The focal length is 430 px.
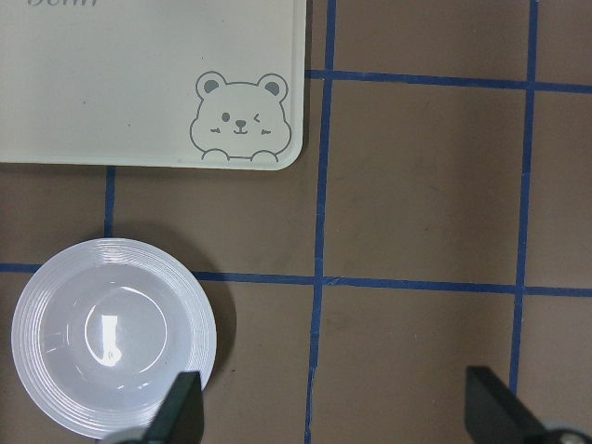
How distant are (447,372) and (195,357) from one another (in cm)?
29.4

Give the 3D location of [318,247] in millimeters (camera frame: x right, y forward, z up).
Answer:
(27, 507, -29)

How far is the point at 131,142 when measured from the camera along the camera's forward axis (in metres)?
0.500

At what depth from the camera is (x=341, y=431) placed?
512mm

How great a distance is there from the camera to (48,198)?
0.503m

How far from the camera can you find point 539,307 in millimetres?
511

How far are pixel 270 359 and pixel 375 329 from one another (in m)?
0.129

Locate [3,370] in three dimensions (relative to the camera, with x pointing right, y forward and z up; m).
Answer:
(-0.345, 0.508, -0.174)

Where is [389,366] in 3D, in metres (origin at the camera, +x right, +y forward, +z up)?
(0.111, 0.511, -0.171)

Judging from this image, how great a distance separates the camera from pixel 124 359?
19.81 inches

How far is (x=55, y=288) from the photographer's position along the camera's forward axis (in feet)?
1.567

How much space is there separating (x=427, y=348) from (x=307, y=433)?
0.174 m

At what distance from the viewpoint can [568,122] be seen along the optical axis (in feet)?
1.659

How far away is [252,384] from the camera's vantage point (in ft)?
1.674

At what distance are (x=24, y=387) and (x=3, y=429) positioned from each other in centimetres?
8.7

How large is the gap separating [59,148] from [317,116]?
30.0cm

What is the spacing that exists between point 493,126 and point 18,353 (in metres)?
0.596

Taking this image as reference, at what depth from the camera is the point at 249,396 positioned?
1.675 ft
